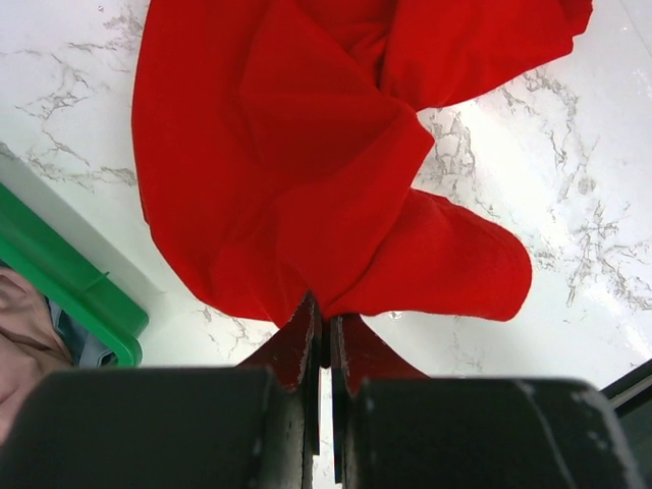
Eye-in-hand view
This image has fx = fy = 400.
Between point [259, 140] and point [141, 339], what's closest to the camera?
point [259, 140]
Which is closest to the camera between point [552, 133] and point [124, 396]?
point [124, 396]
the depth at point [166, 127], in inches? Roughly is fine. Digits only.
10
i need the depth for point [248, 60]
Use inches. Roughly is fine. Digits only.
10
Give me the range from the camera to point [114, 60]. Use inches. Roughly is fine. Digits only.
11
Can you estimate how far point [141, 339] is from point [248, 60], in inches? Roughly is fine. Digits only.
9
